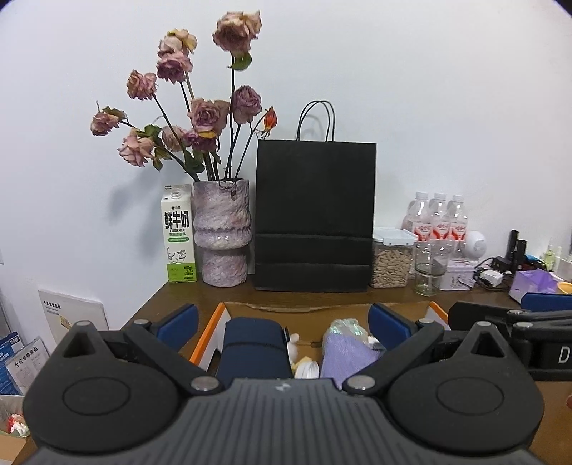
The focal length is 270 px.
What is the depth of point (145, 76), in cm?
41.3
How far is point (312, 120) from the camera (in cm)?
62.4
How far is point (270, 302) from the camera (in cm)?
55.8
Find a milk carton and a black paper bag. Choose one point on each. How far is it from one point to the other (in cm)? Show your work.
Milk carton: pixel (175, 202), depth ≈ 58.7 cm
Black paper bag: pixel (314, 189), depth ≈ 55.9 cm
Gap across the image ≈ 32.0 cm
Depth gap = 58.7 - 55.9 = 2.8 cm
Straight-line distance = √(gap across the image² + depth gap²) = √(32.0² + 2.8²) = 32.1 cm
